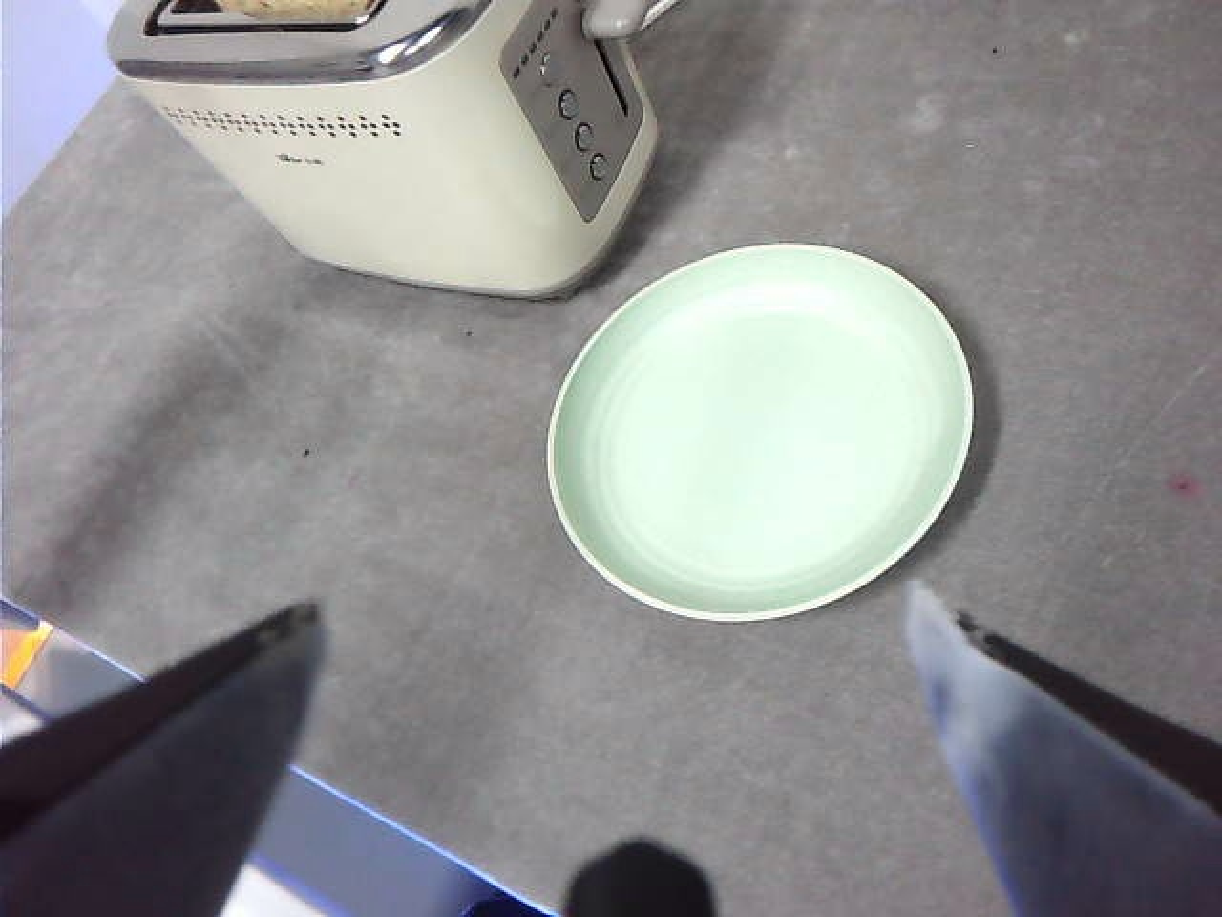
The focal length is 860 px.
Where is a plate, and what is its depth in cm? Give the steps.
Location: (760, 430)
Endpoints: (548, 433), (972, 433)
Size in pixels = 972 - 548 = 424 px
Physical size ≈ 19.6 cm
Depth = focal length × physical size / size in pixels = 860 × 19.6 / 424 = 39.8 cm
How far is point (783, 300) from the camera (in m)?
0.439
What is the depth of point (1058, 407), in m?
0.381
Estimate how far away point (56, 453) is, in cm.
58.9
